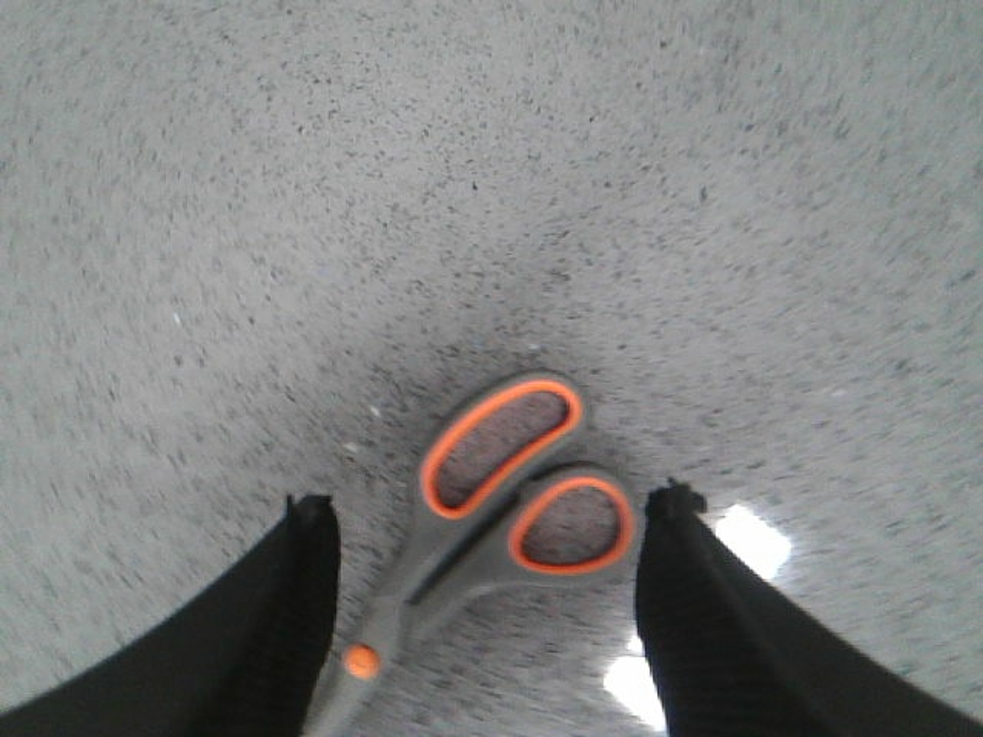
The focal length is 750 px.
(1) How far is the fingertip position from the scissors at pixel (501, 501)? [cm] Answer in a sentence.
Solution: The distance from the fingertips to the scissors at pixel (501, 501) is 15.7 cm.
